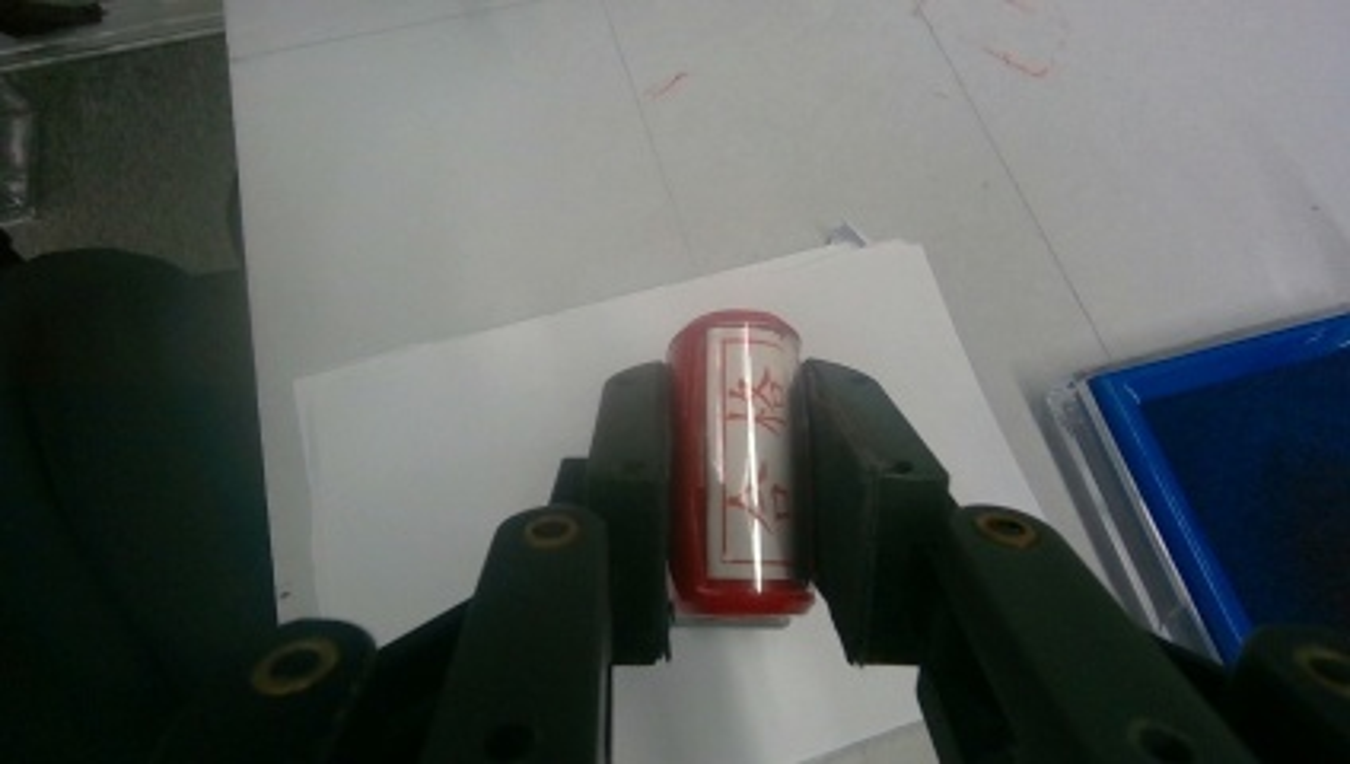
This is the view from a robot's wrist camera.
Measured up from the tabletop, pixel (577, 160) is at 0.0 centimetres.
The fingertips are 4.5 centimetres off the tabletop.
